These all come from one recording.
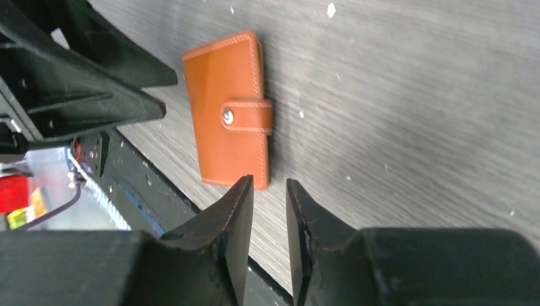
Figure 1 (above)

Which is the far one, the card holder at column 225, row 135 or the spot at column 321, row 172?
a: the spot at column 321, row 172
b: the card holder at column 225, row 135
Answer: b: the card holder at column 225, row 135
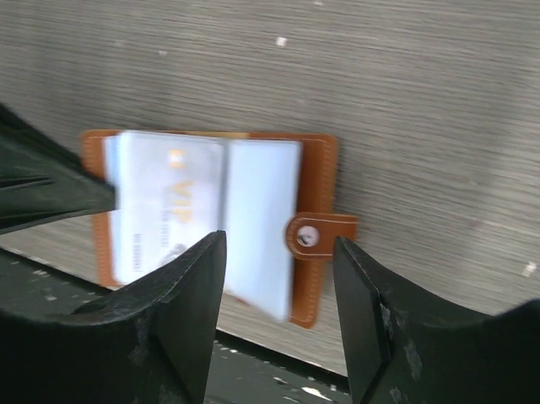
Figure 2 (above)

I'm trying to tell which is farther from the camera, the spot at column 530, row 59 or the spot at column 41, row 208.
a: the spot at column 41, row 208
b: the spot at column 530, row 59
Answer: a: the spot at column 41, row 208
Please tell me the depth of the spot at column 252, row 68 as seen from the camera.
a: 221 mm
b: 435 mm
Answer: a: 221 mm
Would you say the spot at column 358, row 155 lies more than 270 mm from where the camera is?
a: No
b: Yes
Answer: a: No
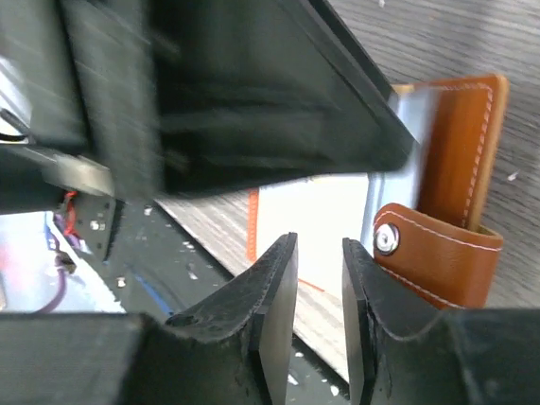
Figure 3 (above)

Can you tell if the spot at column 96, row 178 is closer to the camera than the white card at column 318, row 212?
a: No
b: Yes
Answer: b: Yes
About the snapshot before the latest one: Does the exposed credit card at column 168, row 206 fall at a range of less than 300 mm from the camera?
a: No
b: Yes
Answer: b: Yes
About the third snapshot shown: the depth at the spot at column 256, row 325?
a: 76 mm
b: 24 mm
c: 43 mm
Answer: a: 76 mm
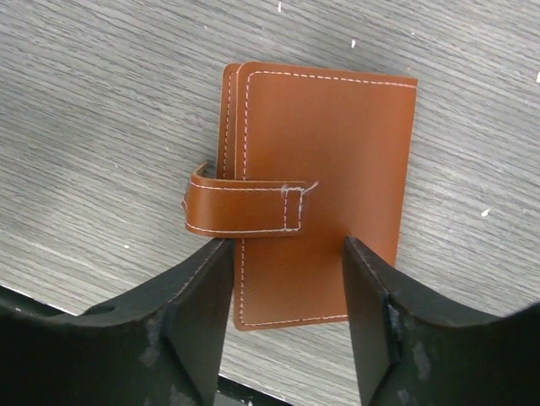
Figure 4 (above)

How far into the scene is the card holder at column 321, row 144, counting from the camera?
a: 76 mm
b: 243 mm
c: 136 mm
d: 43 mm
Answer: c: 136 mm
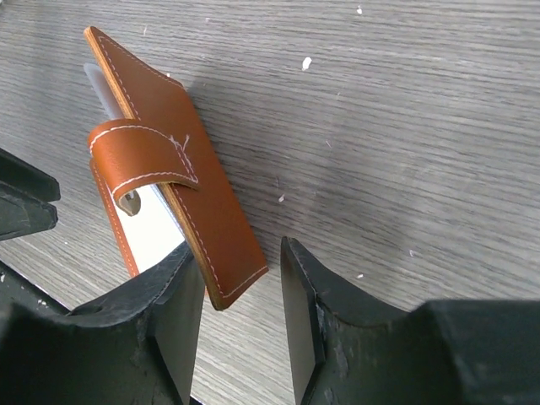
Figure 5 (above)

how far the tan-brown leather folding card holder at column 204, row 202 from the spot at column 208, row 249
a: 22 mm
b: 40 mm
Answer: a: 22 mm
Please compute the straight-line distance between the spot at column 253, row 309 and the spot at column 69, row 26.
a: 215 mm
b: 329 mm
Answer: a: 215 mm
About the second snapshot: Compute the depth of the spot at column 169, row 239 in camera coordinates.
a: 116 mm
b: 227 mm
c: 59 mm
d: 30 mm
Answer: b: 227 mm
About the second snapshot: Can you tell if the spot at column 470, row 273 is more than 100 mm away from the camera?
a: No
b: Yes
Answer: b: Yes
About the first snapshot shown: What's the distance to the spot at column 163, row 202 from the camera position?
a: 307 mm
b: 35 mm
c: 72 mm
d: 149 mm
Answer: a: 307 mm
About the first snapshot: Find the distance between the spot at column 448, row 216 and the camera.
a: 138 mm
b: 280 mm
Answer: a: 138 mm
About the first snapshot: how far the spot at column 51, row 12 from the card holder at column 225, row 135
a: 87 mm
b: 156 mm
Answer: b: 156 mm
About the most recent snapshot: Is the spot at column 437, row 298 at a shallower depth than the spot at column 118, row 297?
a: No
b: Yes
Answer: a: No
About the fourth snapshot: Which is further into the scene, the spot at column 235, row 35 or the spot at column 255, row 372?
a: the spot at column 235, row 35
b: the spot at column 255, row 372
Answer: b: the spot at column 255, row 372
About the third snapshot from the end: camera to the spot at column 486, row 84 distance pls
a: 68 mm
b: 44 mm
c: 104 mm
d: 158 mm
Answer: c: 104 mm
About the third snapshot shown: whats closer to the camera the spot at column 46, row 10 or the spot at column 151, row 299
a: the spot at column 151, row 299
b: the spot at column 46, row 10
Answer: b: the spot at column 46, row 10
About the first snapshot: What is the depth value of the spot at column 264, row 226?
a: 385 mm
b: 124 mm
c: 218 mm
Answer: c: 218 mm
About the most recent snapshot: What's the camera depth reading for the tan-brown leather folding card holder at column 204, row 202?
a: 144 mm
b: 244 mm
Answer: a: 144 mm
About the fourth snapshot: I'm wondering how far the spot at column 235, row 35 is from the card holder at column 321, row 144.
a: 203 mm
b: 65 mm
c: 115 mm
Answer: b: 65 mm
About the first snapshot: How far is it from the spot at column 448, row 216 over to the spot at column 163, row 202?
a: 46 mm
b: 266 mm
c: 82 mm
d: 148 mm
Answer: b: 266 mm
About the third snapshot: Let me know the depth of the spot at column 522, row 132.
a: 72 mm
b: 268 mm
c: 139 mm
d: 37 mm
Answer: c: 139 mm
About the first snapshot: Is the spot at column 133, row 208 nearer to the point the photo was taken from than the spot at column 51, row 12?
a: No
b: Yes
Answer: a: No
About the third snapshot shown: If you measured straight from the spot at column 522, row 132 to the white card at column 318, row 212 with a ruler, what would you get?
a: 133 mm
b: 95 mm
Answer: b: 95 mm
